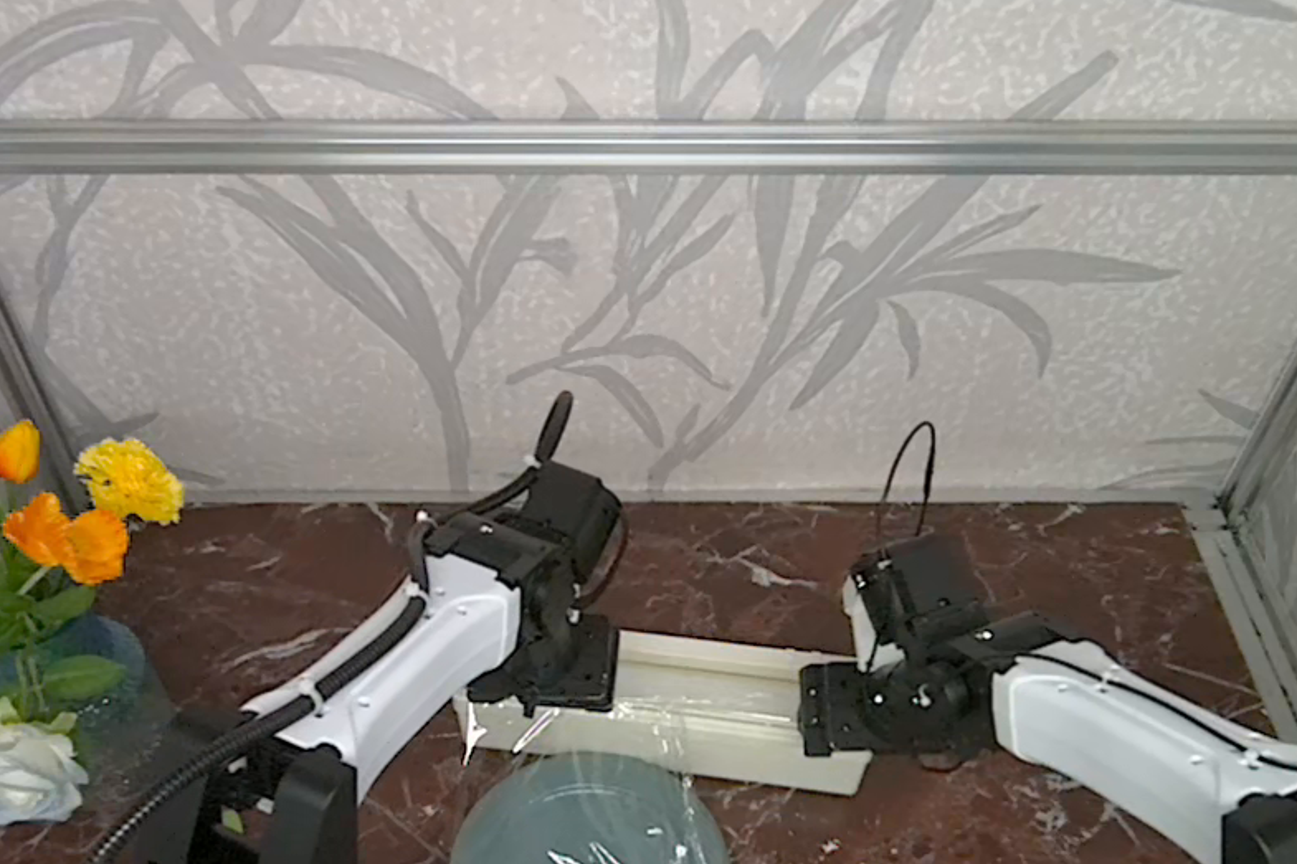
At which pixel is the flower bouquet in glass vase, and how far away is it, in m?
(28, 615), 0.854 m
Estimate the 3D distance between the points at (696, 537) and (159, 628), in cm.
52.0
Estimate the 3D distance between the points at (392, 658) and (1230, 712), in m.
0.81
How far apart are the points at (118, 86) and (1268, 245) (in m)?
0.96
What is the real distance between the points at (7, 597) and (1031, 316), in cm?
88.5
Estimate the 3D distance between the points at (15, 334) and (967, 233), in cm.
84.4
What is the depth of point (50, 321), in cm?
110.2
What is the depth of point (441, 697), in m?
0.66
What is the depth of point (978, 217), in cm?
103.9
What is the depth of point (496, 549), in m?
0.72
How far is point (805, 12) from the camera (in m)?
0.91
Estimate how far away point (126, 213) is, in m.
1.02
